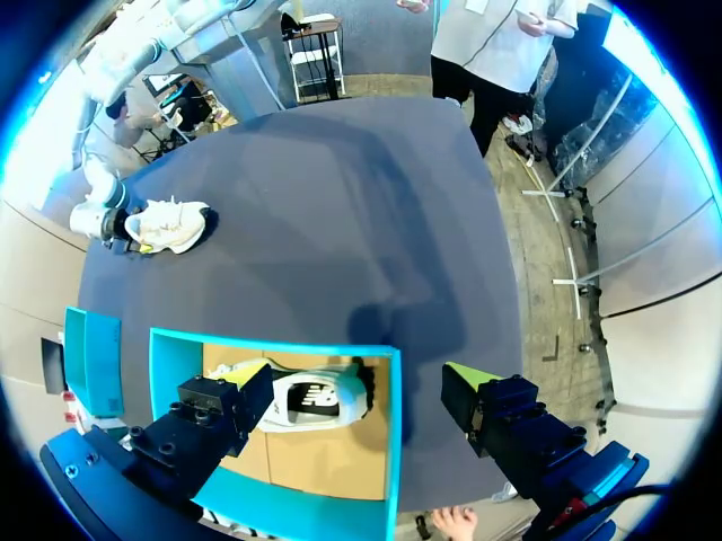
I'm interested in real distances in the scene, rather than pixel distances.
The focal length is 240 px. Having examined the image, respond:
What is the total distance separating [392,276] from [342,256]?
0.093 metres

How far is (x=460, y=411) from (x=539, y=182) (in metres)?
1.903

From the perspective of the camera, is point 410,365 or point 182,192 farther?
point 182,192

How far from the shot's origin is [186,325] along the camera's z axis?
408 millimetres

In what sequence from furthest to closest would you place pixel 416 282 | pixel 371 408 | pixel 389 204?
pixel 389 204, pixel 416 282, pixel 371 408

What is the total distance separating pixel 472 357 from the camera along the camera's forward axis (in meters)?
0.343

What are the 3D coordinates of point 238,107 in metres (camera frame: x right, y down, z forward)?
(-0.521, -0.729, 0.744)

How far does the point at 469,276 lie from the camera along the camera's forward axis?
38.1 cm

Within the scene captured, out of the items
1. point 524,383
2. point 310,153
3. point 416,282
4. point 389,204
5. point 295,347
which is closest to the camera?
point 524,383

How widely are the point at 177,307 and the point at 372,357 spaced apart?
44.0cm

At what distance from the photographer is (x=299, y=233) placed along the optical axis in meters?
0.435

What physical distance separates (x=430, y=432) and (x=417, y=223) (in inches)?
14.36

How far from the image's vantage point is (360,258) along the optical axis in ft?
1.343

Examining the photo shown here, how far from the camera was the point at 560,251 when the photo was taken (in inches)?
44.59

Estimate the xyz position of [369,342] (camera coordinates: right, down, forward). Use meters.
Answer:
(0.017, 0.105, 0.369)

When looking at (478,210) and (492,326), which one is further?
(478,210)

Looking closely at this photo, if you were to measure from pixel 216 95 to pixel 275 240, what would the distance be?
2.997 ft

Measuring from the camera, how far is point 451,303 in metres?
0.372

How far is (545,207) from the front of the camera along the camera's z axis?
48.33 inches

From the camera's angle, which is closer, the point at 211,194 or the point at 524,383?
the point at 524,383

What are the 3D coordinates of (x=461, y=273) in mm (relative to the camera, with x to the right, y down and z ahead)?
(177, -4, 384)

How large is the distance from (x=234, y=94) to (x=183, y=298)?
844 mm

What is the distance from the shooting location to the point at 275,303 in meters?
0.402
